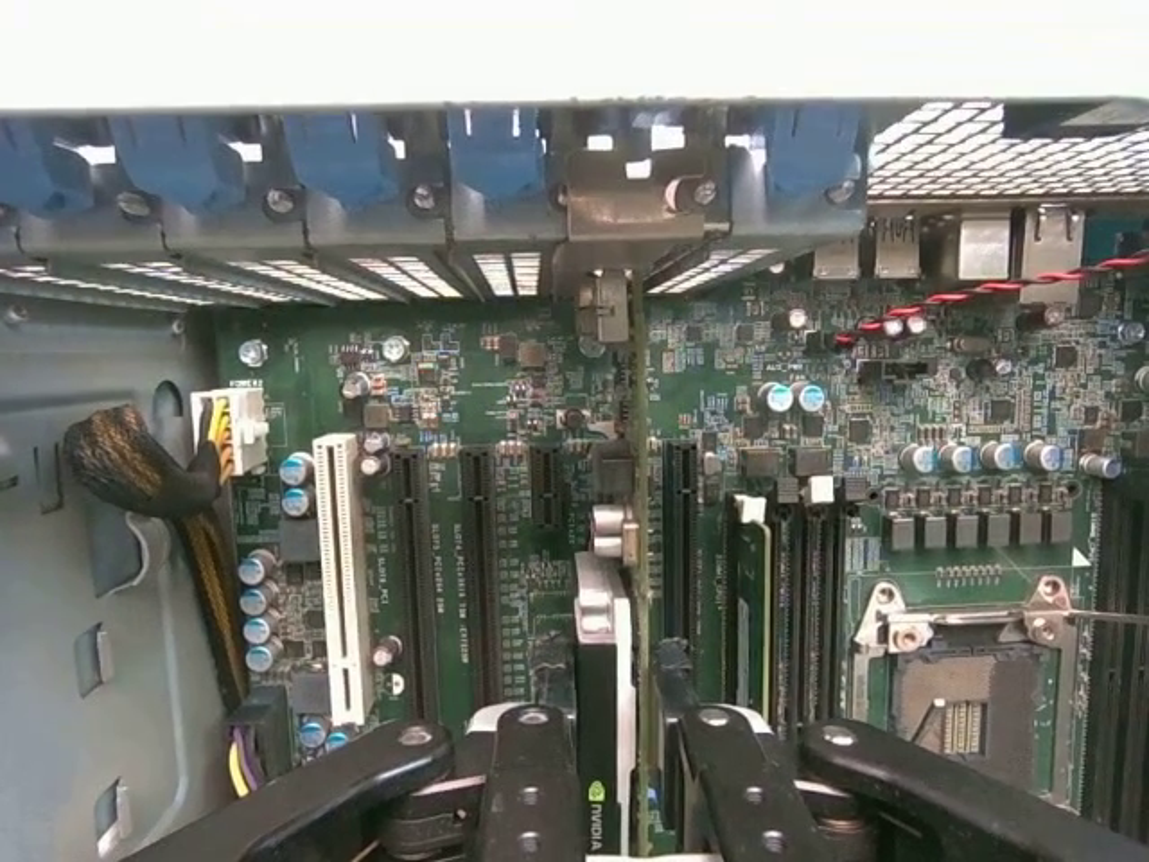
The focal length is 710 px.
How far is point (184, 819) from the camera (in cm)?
19.2
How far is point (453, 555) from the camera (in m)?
0.22
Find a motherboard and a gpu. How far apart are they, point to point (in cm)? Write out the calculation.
Motherboard: pixel (519, 451), depth ≈ 21.6 cm
Gpu: pixel (607, 667), depth ≈ 14.5 cm
Gap across the image ≈ 4.9 cm
Depth gap = 21.6 - 14.5 = 7.1 cm
Straight-line distance = sqrt(gap across the image^2 + depth gap^2) = sqrt(4.9^2 + 7.1^2) = 8.6 cm
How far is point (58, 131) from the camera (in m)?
0.09
